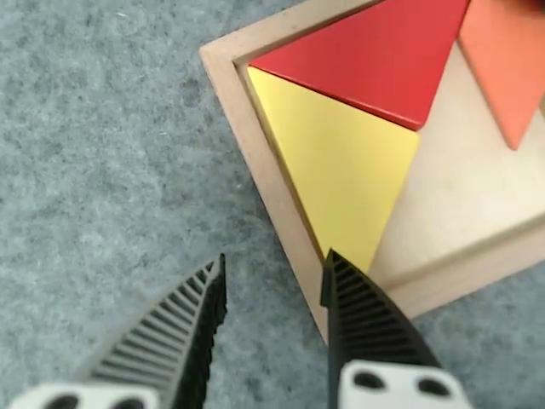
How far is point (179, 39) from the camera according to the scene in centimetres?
14.2

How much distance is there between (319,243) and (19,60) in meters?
0.132

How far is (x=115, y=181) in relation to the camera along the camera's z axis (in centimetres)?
14.1

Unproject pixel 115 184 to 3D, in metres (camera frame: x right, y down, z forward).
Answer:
(-0.056, -0.008, 0.141)

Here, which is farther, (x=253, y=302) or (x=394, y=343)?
(x=253, y=302)

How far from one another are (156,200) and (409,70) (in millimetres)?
101

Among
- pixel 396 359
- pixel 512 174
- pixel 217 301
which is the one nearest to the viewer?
pixel 396 359

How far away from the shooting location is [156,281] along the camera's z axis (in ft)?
0.453

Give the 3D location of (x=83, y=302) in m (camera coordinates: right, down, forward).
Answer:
(-0.067, 0.035, 0.139)

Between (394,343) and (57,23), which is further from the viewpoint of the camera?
(57,23)

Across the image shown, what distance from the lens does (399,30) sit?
0.136 m

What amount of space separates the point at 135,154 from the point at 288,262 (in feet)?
0.223

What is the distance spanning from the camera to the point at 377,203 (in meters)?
0.132

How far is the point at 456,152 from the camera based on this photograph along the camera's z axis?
136 mm

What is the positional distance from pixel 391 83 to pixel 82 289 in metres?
0.132

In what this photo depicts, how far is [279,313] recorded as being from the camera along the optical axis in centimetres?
13.6

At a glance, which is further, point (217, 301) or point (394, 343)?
point (217, 301)

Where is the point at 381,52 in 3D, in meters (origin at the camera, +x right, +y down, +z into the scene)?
(0.039, -0.054, 0.136)

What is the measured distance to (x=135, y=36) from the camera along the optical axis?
5.65 inches

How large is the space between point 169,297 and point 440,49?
12.1cm

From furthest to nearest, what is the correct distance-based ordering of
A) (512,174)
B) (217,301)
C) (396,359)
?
(512,174)
(217,301)
(396,359)

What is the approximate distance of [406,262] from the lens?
13.5cm

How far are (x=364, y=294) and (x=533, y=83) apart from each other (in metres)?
0.099
